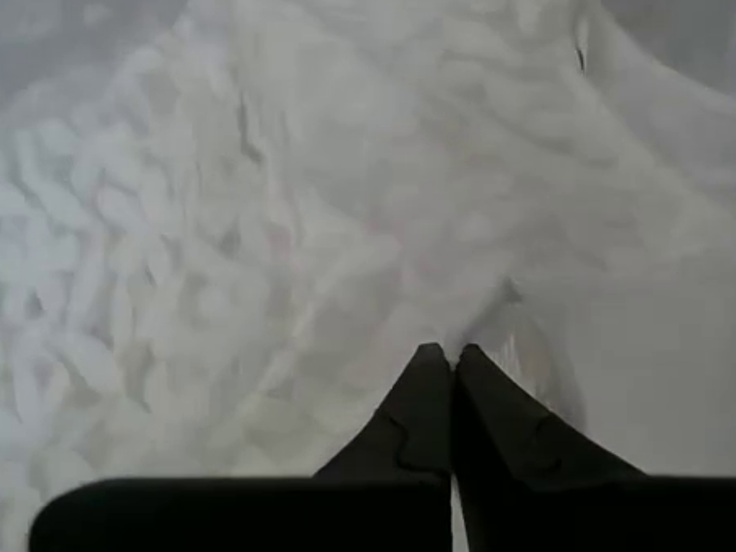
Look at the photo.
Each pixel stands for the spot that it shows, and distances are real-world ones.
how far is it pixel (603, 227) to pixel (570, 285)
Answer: It's about 2.2 centimeters.
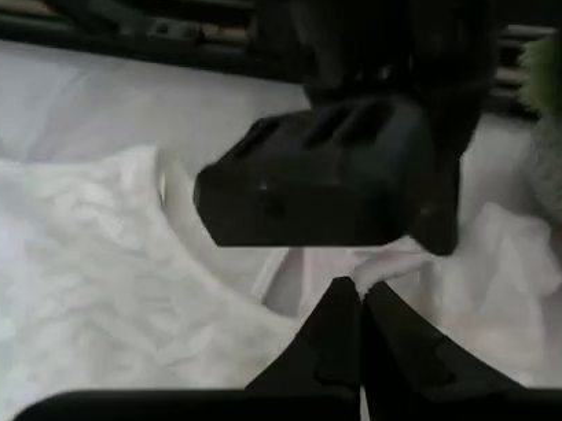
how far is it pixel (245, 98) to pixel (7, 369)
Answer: It's about 22.0 centimeters.
